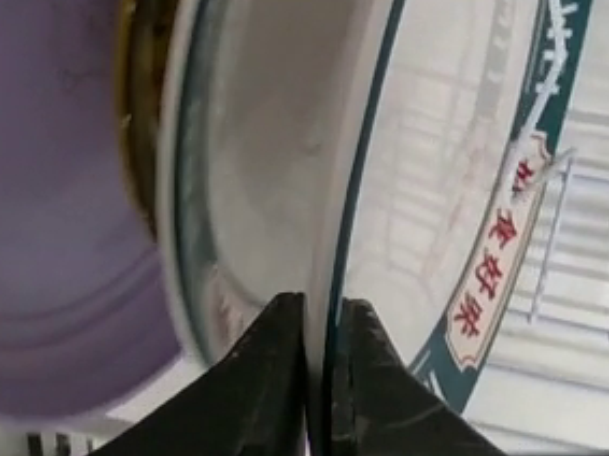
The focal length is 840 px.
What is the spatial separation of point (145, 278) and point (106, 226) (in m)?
0.025

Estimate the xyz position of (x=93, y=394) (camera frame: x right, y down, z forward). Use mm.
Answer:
(-55, 44, 224)

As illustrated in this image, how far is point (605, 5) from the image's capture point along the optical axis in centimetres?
27.7

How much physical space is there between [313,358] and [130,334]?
0.137 metres

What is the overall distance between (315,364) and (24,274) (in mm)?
117

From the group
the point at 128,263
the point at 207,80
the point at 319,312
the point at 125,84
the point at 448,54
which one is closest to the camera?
the point at 319,312

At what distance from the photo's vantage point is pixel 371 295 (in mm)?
194

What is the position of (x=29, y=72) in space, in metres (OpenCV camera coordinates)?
(-0.064, -0.036, 0.198)

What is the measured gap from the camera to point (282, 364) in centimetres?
10.9

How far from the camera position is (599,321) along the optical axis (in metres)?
0.333

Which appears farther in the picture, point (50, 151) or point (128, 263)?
point (128, 263)

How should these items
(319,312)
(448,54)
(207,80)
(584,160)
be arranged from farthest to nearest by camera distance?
(584,160) → (448,54) → (207,80) → (319,312)

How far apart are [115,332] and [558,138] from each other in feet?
0.556

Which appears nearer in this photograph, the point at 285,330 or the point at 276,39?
the point at 285,330

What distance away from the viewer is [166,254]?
0.481ft

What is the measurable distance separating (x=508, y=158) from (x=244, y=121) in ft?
0.404

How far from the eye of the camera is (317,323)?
12.0 cm

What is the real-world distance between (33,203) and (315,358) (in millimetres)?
116

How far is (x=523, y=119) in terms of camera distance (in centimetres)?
25.4

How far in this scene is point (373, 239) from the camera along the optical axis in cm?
19.1

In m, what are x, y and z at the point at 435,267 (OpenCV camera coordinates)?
(0.036, 0.011, 0.226)

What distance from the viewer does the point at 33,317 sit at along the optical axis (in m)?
0.218

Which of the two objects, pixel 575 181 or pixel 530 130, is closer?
pixel 530 130
